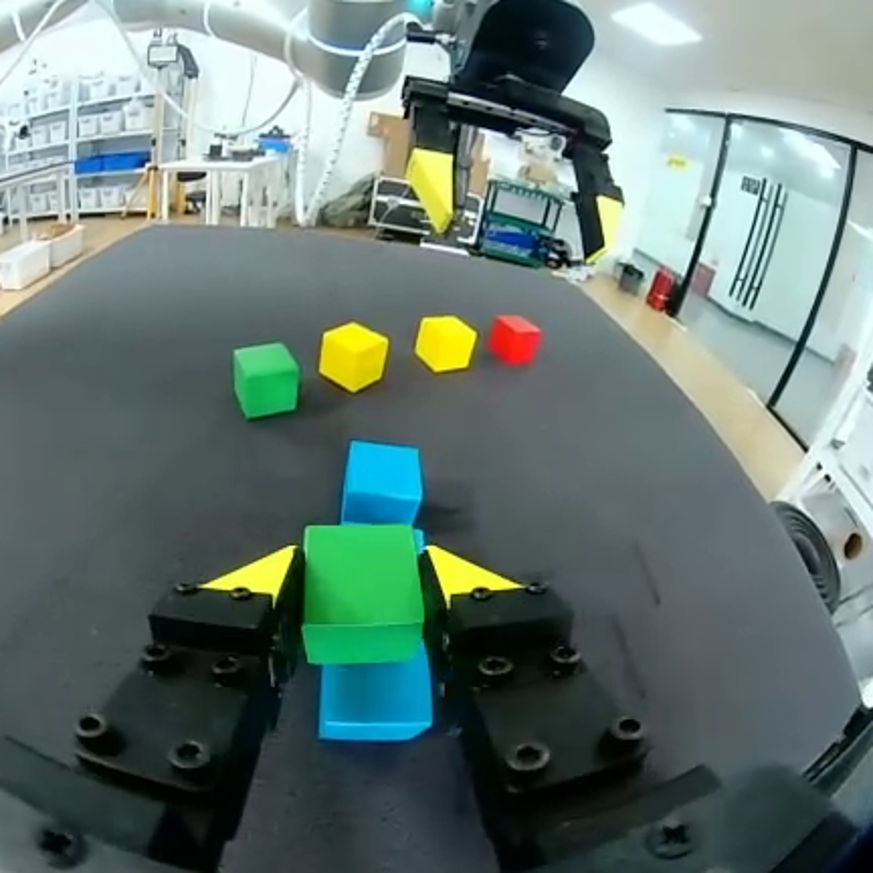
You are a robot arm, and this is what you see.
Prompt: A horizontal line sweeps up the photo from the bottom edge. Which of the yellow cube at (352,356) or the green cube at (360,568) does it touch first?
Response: The green cube

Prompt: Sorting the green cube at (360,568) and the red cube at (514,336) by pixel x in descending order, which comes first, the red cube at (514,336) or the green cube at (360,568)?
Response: The red cube

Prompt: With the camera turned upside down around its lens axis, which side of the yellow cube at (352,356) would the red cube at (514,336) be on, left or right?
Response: Left

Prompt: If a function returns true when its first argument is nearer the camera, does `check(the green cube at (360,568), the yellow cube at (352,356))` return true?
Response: Yes

